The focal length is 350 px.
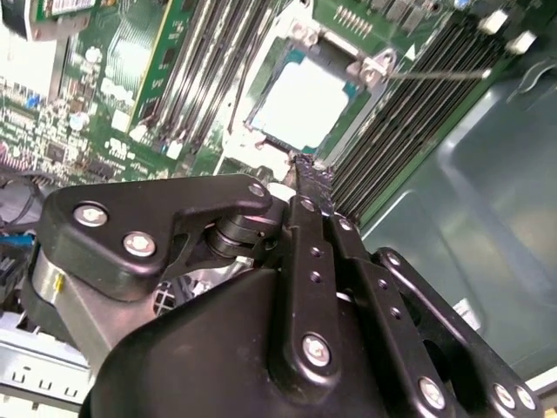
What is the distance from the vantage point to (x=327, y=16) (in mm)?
184

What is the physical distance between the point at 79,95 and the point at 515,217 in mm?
250

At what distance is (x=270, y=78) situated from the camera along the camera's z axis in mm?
201

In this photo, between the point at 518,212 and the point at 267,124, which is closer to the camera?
the point at 518,212

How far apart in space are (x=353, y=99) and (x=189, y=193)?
0.471ft

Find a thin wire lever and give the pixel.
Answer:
(439, 76)

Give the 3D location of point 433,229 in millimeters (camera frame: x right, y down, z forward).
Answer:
(91, 13, 199)

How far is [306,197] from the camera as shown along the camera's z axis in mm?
129

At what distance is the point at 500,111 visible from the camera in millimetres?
194

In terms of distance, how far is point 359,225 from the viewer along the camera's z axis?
25.5 cm

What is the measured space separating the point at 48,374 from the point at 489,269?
11.57 inches

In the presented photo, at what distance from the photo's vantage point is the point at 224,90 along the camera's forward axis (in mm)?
207

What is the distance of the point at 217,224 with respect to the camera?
0.355 ft

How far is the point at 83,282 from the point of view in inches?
2.74

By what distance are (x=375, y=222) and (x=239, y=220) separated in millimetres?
169

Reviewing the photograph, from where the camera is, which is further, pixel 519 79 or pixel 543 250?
pixel 519 79

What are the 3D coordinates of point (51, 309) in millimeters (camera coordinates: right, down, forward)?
(-51, 23, 77)

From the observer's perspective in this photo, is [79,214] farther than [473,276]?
No
